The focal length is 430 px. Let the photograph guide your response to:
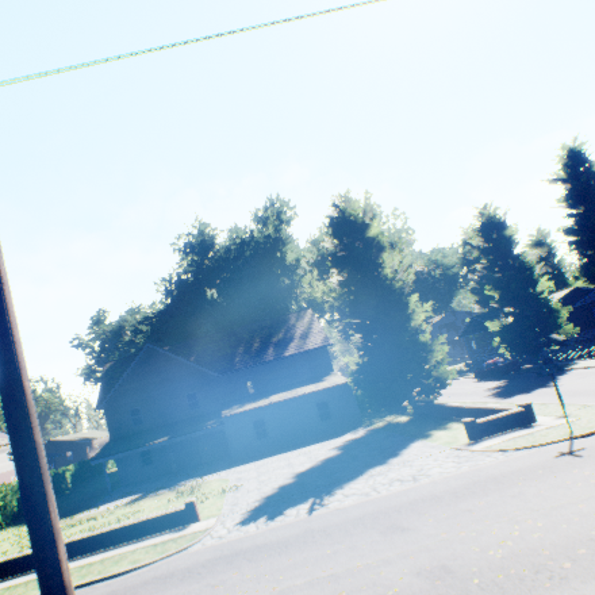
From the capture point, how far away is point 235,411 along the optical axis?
1251 inches

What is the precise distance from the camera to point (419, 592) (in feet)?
25.1

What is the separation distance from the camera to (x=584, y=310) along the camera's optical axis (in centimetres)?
5729

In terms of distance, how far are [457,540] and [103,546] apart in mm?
13459

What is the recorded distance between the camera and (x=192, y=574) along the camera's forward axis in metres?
11.0

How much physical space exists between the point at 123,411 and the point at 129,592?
26716 mm

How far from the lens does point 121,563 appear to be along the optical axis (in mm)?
13238

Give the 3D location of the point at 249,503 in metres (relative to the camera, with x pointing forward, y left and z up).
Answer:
(17.31, 2.07, -8.75)

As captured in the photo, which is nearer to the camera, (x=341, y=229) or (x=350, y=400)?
(x=341, y=229)

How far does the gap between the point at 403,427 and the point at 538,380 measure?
465 inches

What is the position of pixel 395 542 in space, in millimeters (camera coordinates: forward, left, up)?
(10065, -2330, -5946)

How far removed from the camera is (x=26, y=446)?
296 centimetres

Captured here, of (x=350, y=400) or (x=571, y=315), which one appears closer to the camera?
(x=350, y=400)

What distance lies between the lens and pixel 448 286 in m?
71.6

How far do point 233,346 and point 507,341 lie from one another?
25.5m

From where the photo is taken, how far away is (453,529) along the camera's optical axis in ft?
33.0

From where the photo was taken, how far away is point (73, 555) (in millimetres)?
15299

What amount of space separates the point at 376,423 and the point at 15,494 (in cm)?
2764

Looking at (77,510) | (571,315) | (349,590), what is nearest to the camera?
(349,590)

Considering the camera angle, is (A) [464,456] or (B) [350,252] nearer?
(A) [464,456]

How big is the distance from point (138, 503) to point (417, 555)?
1999 centimetres

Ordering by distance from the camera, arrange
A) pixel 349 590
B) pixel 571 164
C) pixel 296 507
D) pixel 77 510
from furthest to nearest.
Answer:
pixel 571 164
pixel 77 510
pixel 296 507
pixel 349 590

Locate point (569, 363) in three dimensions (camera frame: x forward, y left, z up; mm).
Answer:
(36203, -21627, -5521)
